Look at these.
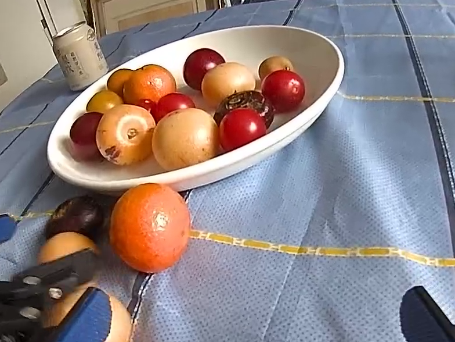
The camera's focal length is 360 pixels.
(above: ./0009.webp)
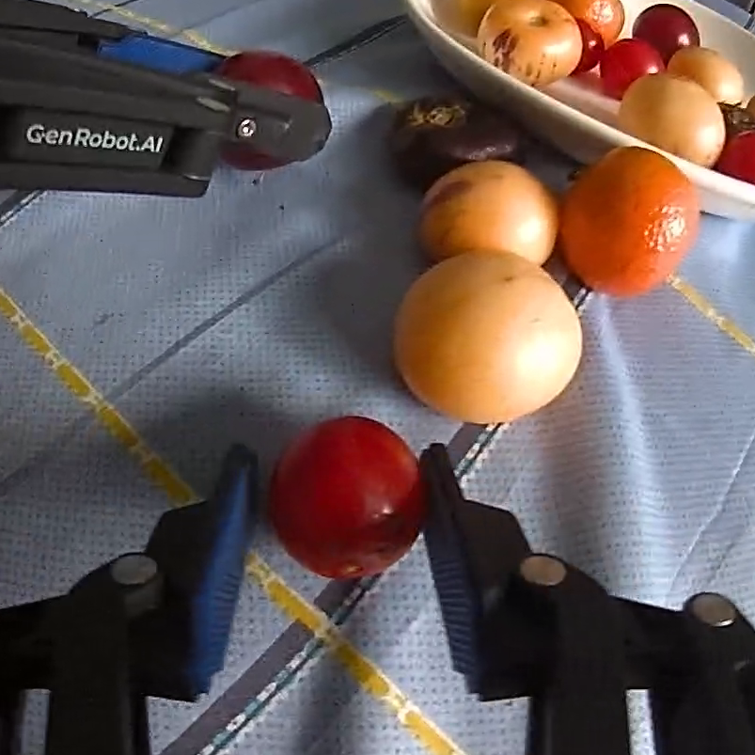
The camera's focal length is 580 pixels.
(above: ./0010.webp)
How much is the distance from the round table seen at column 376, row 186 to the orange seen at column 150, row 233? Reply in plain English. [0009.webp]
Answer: It's about 12.9 cm.
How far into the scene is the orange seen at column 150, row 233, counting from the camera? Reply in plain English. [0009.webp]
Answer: Around 16.7 cm.
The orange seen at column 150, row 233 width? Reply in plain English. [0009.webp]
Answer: My estimate is 4.2 cm.
